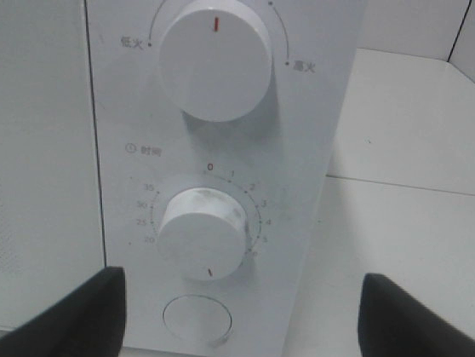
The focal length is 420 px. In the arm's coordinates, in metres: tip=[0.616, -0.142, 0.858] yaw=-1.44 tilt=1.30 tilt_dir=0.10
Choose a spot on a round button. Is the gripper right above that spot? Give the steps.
Round button: pixel (197, 319)
Where the gripper would land: below the image
Gap right in the image ~ -0.013 m
Gap up in the image ~ 0.059 m
Image right, in the arm's axes = (cos(yaw), sin(yaw)) = (cos(-1.44), sin(-1.44)) = (0.130, -0.991)
Image up, in the arm's axes = (-sin(yaw), cos(yaw)) = (0.991, 0.130)
Move = gap right * image right + gap up * image up = -0.013 * (0.130, -0.991) + 0.059 * (0.991, 0.130) = (0.057, 0.021) m
Goal = tip + move = (0.616, -0.142) + (0.057, 0.021) = (0.673, -0.121) m
Length of the move = sqrt(0.057**2 + 0.021**2) = 0.061 m
Lined up (within 0.02 m)? 0.061 >= 0.02, so no
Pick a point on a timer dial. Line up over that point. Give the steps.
Timer dial: pixel (203, 235)
Where the gripper would land: below the image
Gap right in the image ~ -0.014 m
Gap up in the image ~ 0.048 m
Image right, in the arm's axes = (cos(yaw), sin(yaw)) = (cos(-1.44), sin(-1.44)) = (0.130, -0.991)
Image up, in the arm's axes = (-sin(yaw), cos(yaw)) = (0.991, 0.130)
Move = gap right * image right + gap up * image up = -0.014 * (0.130, -0.991) + 0.048 * (0.991, 0.130) = (0.046, 0.020) m
Goal = tip + move = (0.616, -0.142) + (0.046, 0.020) = (0.662, -0.122) m
Length of the move = sqrt(0.046**2 + 0.020**2) = 0.050 m
Lined up already (within 0.02 m)? 0.050 >= 0.02, so no
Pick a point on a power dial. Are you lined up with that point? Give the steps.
Power dial: pixel (215, 59)
Where the gripper would land: below the image
Gap right in the image ~ -0.016 m
Gap up in the image ~ 0.057 m
Image right, in the arm's axes = (cos(yaw), sin(yaw)) = (cos(-1.44), sin(-1.44)) = (0.130, -0.991)
Image up, in the arm's axes = (-sin(yaw), cos(yaw)) = (0.991, 0.130)
Move = gap right * image right + gap up * image up = -0.016 * (0.130, -0.991) + 0.057 * (0.991, 0.130) = (0.054, 0.023) m
Goal = tip + move = (0.616, -0.142) + (0.054, 0.023) = (0.670, -0.119) m
Length of the move = sqrt(0.054**2 + 0.023**2) = 0.059 m
Lined up (within 0.02 m)? 0.059 >= 0.02, so no
